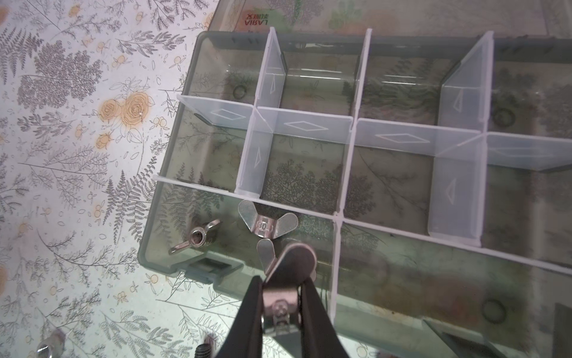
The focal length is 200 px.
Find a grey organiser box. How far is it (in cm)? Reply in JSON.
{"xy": [290, 102], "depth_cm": 20.7}
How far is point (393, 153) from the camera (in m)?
0.179
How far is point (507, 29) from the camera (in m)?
0.178
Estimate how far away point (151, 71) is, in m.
0.256
